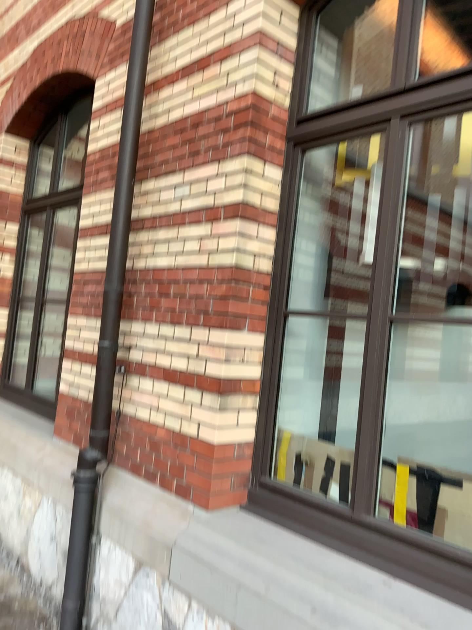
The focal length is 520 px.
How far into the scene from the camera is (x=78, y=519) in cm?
266

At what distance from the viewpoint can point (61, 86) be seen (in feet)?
13.9

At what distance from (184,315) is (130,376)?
0.54 metres

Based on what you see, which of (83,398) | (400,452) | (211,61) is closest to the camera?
(400,452)

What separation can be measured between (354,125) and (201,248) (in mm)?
865

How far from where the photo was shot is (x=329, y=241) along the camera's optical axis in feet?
8.66

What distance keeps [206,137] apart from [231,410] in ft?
4.28

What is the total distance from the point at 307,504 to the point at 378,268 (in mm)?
996

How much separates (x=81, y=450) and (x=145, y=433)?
0.37 m

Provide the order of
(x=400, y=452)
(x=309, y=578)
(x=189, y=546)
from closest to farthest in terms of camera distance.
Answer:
(x=309, y=578) < (x=189, y=546) < (x=400, y=452)

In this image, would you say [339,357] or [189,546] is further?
[339,357]

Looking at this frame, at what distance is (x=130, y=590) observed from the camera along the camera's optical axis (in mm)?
2465

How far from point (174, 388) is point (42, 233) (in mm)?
2667

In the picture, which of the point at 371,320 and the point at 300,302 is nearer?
the point at 371,320

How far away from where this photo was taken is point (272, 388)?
7.93ft

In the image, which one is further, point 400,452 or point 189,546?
point 400,452

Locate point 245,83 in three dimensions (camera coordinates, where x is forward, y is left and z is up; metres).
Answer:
(2.41, -0.05, 1.03)

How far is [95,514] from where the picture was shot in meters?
2.68

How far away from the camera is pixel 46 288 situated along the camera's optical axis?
4.38 meters

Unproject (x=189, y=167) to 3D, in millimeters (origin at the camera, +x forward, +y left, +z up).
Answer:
(2600, 228, 699)

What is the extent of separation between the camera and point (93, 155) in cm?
344

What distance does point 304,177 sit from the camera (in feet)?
8.81

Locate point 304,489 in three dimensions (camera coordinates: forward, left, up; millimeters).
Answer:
(2260, -301, -783)
